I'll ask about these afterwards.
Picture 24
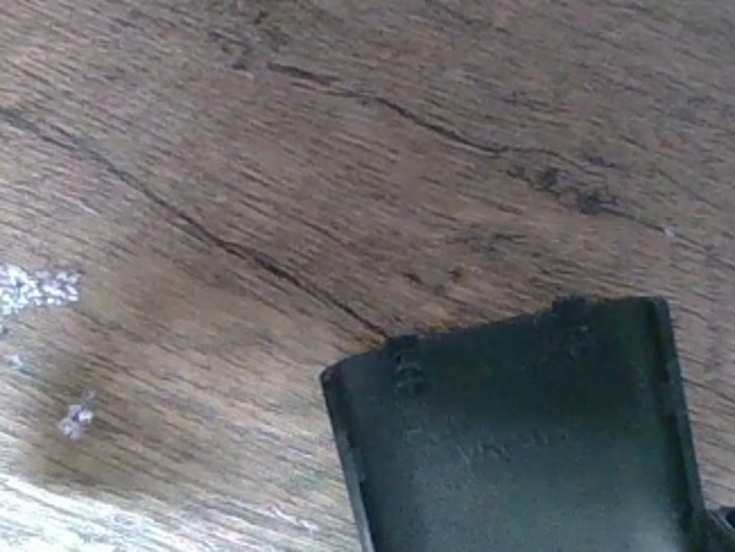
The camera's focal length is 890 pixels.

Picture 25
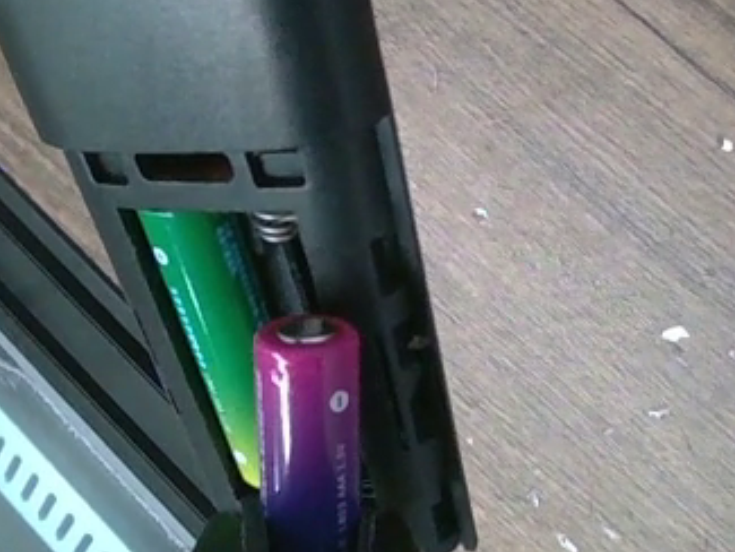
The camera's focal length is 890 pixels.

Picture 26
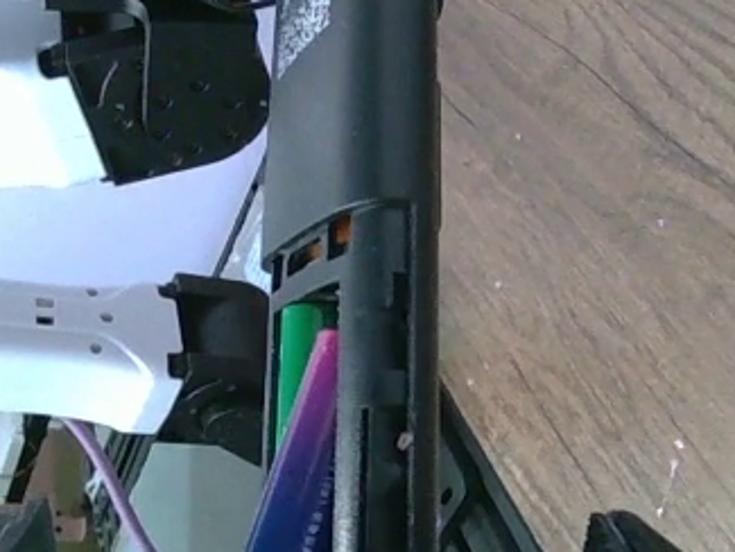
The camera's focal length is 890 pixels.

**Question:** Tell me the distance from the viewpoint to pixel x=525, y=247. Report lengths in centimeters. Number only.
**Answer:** 45.5

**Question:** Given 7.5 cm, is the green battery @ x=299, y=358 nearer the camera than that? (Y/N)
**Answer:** N

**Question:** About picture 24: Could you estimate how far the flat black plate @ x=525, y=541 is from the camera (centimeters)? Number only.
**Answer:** 9.9

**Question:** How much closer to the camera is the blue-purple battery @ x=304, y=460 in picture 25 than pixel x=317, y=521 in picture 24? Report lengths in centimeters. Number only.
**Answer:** 2.9

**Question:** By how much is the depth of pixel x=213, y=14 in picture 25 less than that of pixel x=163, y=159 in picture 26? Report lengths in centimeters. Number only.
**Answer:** 24.1

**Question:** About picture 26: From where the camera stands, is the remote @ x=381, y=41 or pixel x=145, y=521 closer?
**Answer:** remote @ x=381, y=41

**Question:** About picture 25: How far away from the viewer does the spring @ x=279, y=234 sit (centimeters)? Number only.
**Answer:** 8.8

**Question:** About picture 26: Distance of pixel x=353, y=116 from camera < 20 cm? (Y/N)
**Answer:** Y

